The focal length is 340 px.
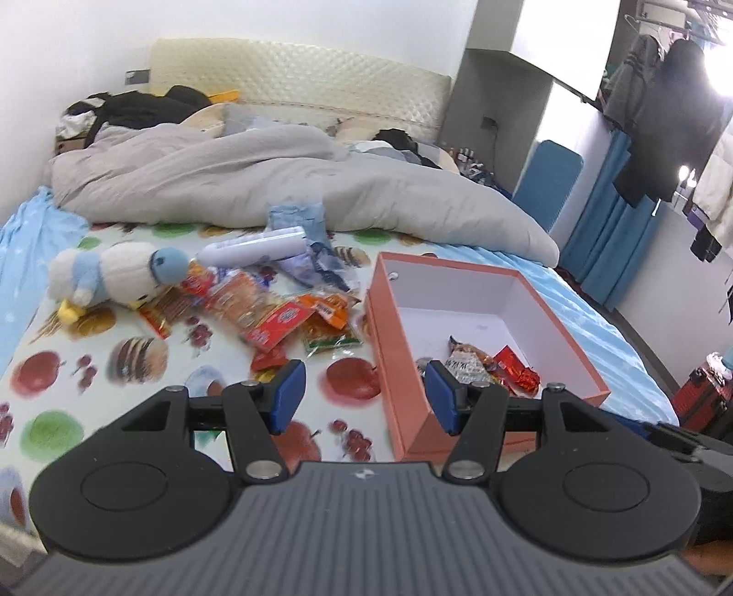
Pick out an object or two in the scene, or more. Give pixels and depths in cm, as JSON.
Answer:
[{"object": "loose snacks", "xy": [275, 317], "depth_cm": 50.9}, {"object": "box", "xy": [566, 337], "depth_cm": 50.6}]

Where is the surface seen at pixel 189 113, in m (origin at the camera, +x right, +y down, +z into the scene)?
(-0.767, -0.755, 1.201)

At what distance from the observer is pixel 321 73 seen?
5.464ft

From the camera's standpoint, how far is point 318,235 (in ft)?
2.419

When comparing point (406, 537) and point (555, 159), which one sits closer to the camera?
point (406, 537)

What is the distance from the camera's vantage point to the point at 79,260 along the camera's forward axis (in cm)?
40.2

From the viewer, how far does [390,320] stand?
1.585 ft

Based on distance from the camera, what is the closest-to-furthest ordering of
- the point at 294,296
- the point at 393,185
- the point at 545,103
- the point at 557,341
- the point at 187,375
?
the point at 187,375
the point at 557,341
the point at 294,296
the point at 393,185
the point at 545,103

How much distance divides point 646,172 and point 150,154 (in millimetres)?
1849

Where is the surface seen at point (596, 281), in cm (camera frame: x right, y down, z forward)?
(163.1, -4.8, 204.6)

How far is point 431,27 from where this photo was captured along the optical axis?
5.449 ft

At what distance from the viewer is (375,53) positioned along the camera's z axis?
5.643 ft

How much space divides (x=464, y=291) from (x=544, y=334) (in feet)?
0.610

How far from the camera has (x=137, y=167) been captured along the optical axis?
75.5 centimetres

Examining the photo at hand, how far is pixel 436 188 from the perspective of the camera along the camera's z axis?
3.278ft

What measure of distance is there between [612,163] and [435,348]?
2274 millimetres

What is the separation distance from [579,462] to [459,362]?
47.4 centimetres

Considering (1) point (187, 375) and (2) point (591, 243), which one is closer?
(1) point (187, 375)
